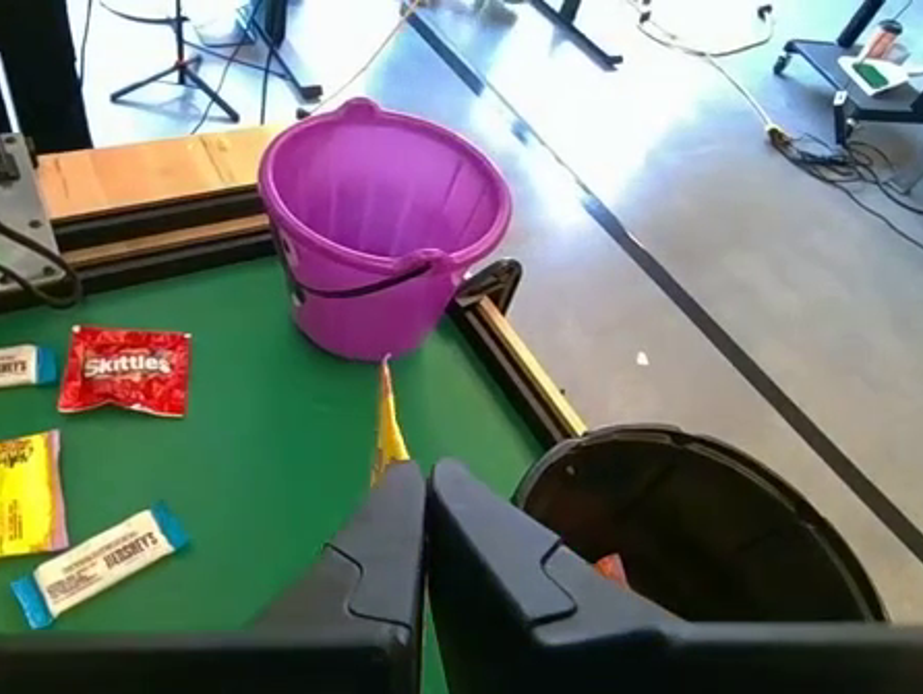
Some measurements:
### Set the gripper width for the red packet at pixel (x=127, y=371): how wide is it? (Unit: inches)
3.2

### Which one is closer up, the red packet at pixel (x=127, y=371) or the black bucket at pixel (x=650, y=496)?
black bucket

